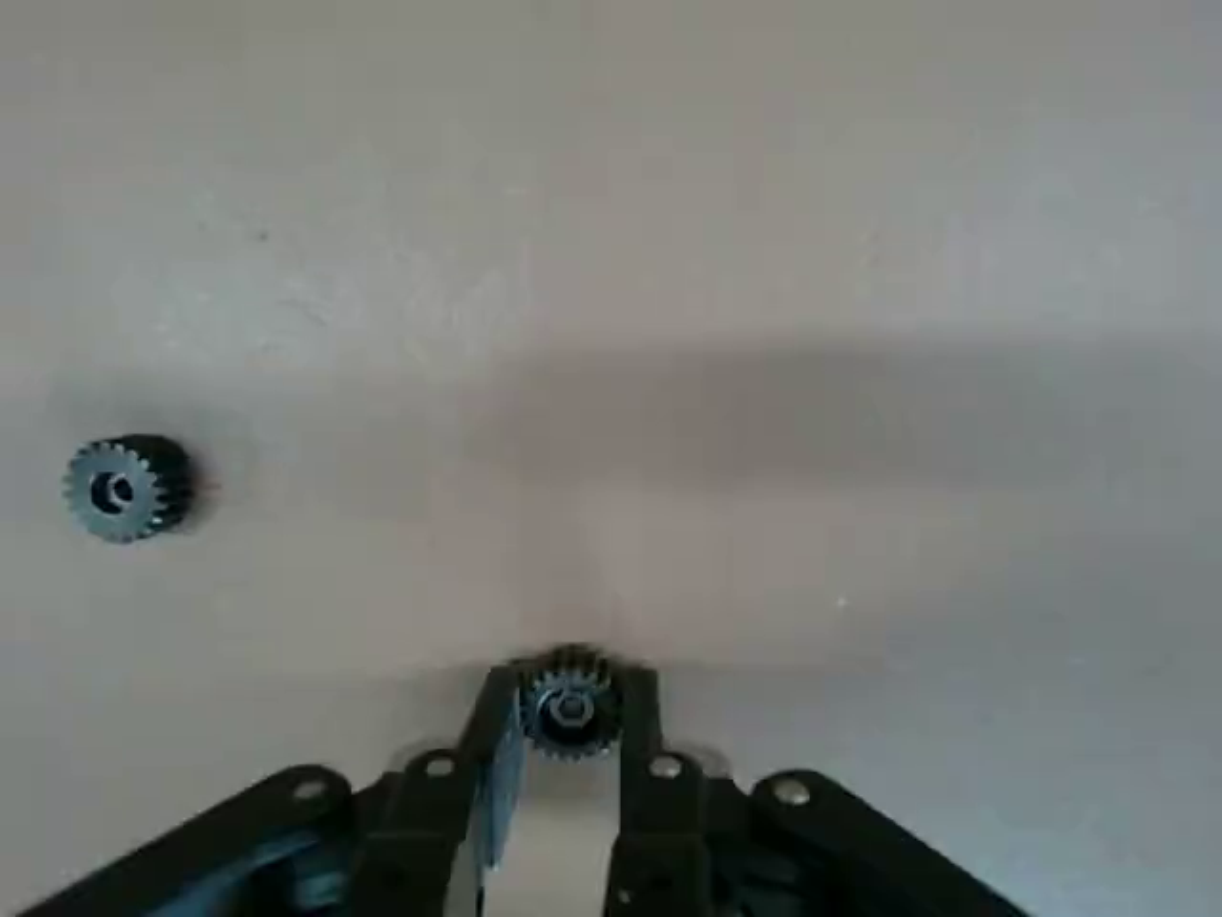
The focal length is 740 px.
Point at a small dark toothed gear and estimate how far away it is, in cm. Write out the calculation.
Location: (128, 486)
Edges: (121, 438), (138, 540)
Size in pixels = sqrt((138 - 121)^2 + (540 - 438)^2) = 103 px
Actual size ≈ 2.1 cm
Distance from the camera = focal length * actual size / size in pixels = 740 * 2.1 / 103 = 15.1 cm
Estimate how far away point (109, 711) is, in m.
0.167
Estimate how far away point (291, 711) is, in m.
0.166
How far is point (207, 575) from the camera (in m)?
0.162
